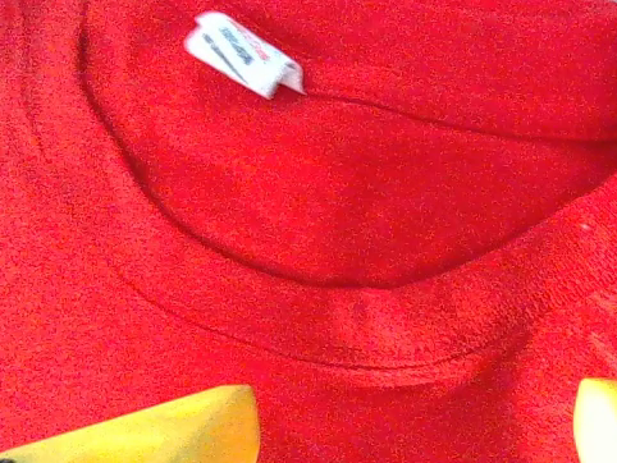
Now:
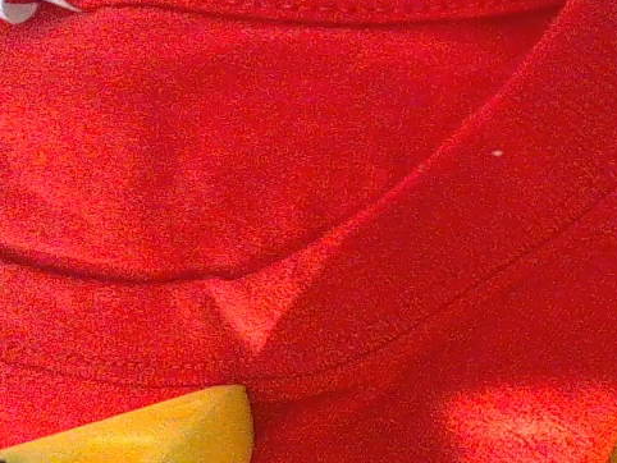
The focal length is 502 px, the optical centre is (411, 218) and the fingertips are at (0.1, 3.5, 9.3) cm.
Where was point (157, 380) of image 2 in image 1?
[311, 355]
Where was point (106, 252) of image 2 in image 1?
[301, 259]
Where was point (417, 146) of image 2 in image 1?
[534, 214]
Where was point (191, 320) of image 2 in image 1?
[344, 315]
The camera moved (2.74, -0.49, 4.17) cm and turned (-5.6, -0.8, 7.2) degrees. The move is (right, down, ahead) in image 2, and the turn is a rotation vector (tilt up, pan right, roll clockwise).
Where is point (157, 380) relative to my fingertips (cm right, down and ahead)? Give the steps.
Match in image 1: (311, 355)
Lens distortion: small
Corrected for the turn = (311, 355) rotated by (5.6, 0.8, -7.2) degrees = (335, 314)
Shift in x = 335 - 157 = 178 px
Pixels from centre = 335 - 411 = -76 px
Depth = (focal length × move right - pixels from centre × move ahead) / shift = (502 × 2.74 - (-76) × 4.17) / 178 = (1375.48 - (-316.92)) / 178 = 1692.4 / 178 = 9.5 cm
Right of the camera = (x - centre x) × depth / focal length = (157 - 411) × 9.5 / 502 = -4.8 cm
Down from the camera = (y - centre y) × depth / focal length = (380 - 218) × 9.5 / 502 = 3.1 cm
From the fingertips = (right, down, depth) - fingertips = (-4.8, 3.1, 9.5) - (0.1, 3.5, 9.3) = (-4.9, -0.4, 0.2) cm
Between the fingers? maybe
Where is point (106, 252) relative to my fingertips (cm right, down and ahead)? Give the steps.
Match in image 1: (301, 259)
Lens distortion: small
Corrected for the turn = (301, 259) rotated by (5.6, 0.8, -7.2) degrees = (312, 223)
Shift in x = 312 - 106 = 206 px
Pixels from centre = 312 - 411 = -99 px
Depth = (focal length × move right - pixels from centre × move ahead) / shift = (502 × 2.74 - (-99) × 4.17) / 206 = (1375.48 - (-412.83)) / 206 = 1788.31 / 206 = 8.7 cm
Right of the camera = (x - centre x) × depth / focal length = (106 - 411) × 8.7 / 502 = -5.3 cm
Down from the camera = (y - centre y) × depth / focal length = (252 - 218) × 8.7 / 502 = 0.6 cm
From the fingertips = (right, down, depth) - fingertips = (-5.3, 0.6, 8.7) - (0.1, 3.5, 9.3) = (-5.4, -2.9, -0.6) cm
Between the fingers? no
